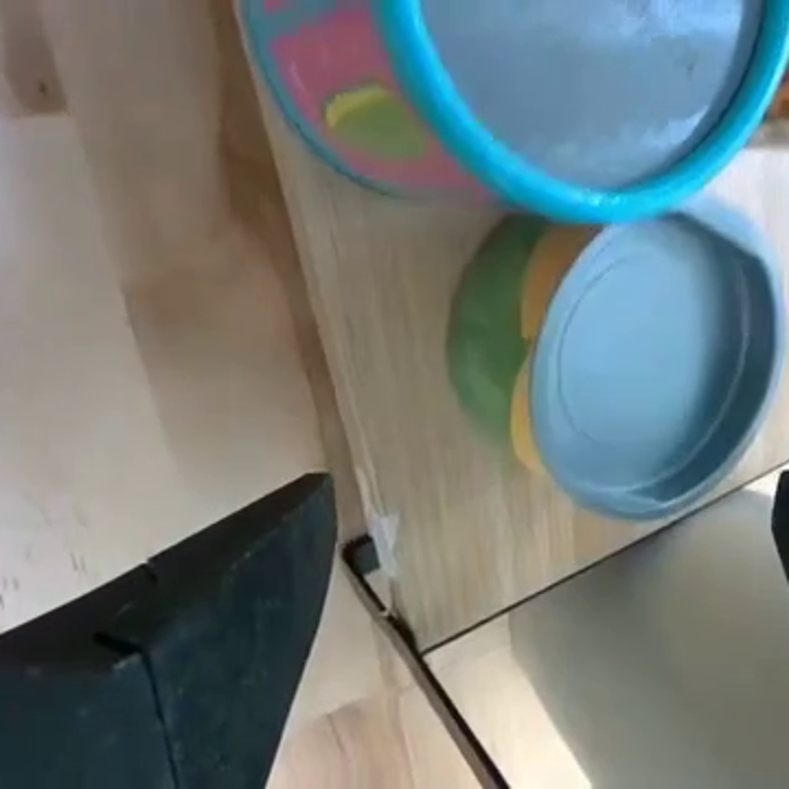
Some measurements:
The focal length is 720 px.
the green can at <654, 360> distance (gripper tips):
5.7 cm.
